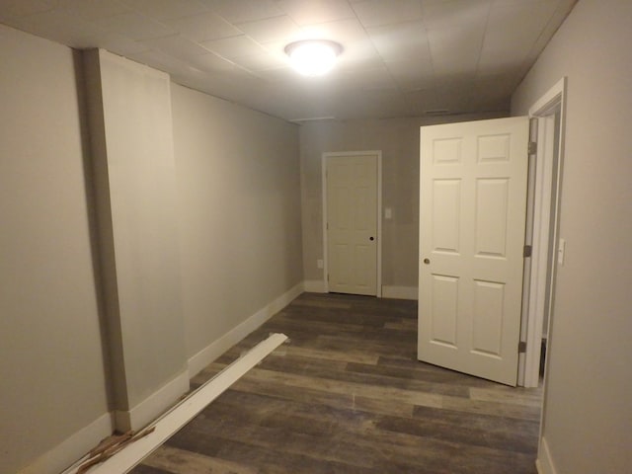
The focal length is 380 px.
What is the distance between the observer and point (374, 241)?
5.21 meters

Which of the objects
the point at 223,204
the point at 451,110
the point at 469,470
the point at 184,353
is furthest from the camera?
the point at 451,110

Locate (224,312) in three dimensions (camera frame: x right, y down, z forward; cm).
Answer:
(-89, 73, 365)

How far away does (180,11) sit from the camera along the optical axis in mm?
1726

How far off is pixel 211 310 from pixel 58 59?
221 cm

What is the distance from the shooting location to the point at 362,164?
511 cm

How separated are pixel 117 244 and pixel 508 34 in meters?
2.59

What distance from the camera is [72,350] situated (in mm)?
2195

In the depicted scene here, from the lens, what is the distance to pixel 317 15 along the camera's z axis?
5.89 ft

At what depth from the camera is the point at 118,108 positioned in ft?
7.59

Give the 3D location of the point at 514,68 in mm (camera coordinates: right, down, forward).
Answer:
(1469, -1243, 2775)

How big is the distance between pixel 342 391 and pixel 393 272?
2.54 m

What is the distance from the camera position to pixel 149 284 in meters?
2.61

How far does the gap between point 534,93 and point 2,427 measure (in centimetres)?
371

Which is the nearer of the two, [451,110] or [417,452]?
[417,452]

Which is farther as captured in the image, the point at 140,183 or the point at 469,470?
the point at 140,183

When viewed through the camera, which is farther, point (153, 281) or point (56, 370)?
point (153, 281)

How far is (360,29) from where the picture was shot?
6.45 feet

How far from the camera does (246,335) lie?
3988 millimetres

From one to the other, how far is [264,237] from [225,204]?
868 millimetres

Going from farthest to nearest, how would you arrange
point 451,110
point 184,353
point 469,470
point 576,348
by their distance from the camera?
point 451,110 > point 184,353 > point 469,470 > point 576,348

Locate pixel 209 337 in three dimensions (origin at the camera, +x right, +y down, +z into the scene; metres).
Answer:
(-0.97, 0.92, 3.43)

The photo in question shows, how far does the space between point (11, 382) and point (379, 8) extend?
2565mm
